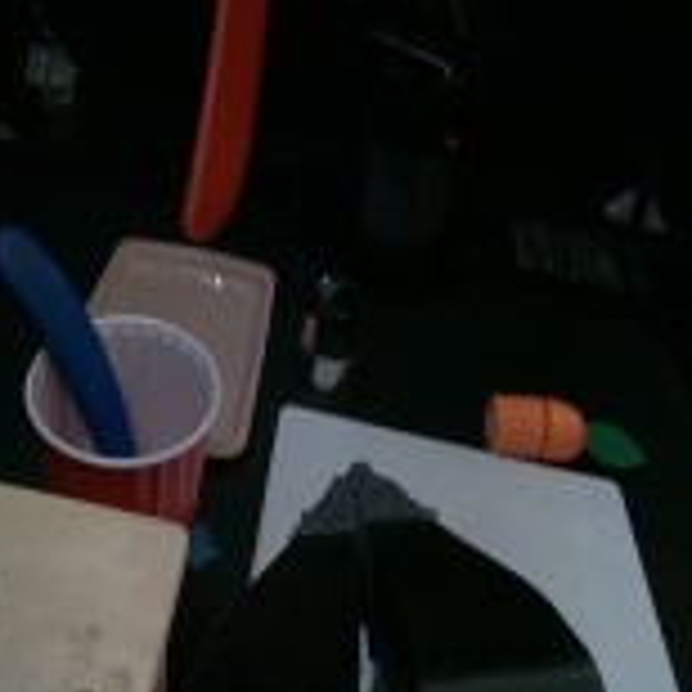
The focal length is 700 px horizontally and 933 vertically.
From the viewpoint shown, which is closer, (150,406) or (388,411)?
(150,406)

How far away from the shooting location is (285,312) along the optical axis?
0.667 meters

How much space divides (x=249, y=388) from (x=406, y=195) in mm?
255

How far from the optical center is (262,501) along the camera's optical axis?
0.494 meters

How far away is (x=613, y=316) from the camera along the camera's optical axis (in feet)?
2.576

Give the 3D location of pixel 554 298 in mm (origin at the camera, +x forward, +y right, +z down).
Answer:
(789, 237, -40)

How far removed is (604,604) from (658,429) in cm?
21.3

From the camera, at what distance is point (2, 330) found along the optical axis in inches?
22.71

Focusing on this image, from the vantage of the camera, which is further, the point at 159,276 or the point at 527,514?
the point at 159,276

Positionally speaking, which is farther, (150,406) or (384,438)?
(384,438)

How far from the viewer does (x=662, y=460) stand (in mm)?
618

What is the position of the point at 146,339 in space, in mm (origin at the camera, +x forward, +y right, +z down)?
(429, -124, -3)

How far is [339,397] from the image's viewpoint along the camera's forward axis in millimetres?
592

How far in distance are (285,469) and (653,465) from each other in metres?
0.332

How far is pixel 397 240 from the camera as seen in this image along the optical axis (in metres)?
0.739

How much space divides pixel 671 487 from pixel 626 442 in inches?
1.85

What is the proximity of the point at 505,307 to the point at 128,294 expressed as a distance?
0.393 m

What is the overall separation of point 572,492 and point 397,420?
5.93 inches

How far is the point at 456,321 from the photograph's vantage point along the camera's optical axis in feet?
2.371

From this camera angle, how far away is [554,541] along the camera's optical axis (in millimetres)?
522

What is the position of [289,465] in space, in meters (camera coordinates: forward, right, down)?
(0.530, -0.043, 0.069)
